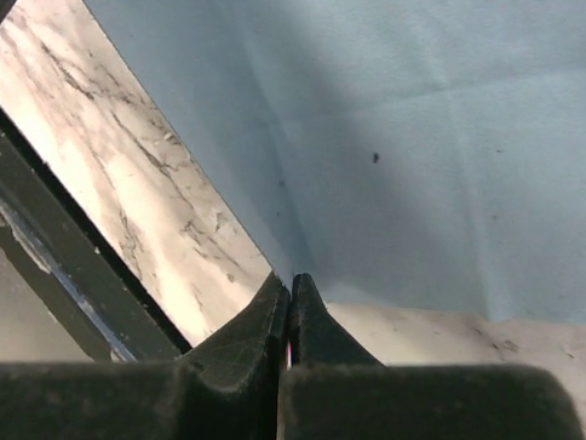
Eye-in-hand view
1. please estimate depth for the point at [332, 262]
(in mm) Leave out the unit.
148
2. Could you estimate how far the point at [229, 101] is from the camera? (in mm) Leave out the unit.
137
3. distance camera the point at [546, 95]
(in mm) Leave out the unit.
91
4. Am I right that the point at [204, 352] is closer to the camera than the point at [346, 267], or not? (Y/N)
Y
5. What's the range from the camera to the point at [199, 209]? (in mm) Leave out the unit.
181
6. How far does the camera sit from the point at [362, 330]? (in mm) Leave out the unit.
160
7. what's the real distance the point at [346, 267] to the point at [204, 352]
(in mm) Leave out the unit.
70
8. Measure the straight-line distance from the point at [199, 209] to the point at [362, 330]. (in mm) Leave out the unit.
75
